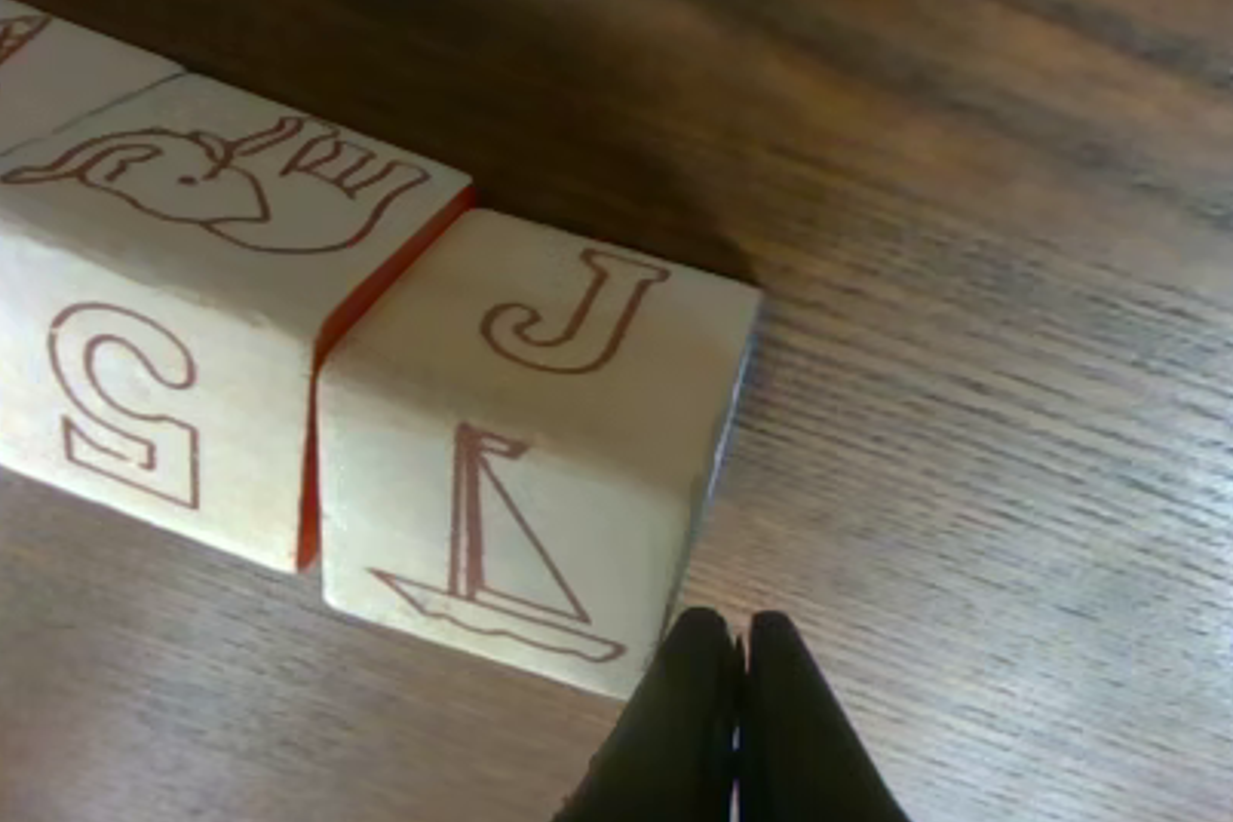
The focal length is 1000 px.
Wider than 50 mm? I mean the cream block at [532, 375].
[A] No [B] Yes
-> A
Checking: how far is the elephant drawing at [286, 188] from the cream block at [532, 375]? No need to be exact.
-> 29 mm
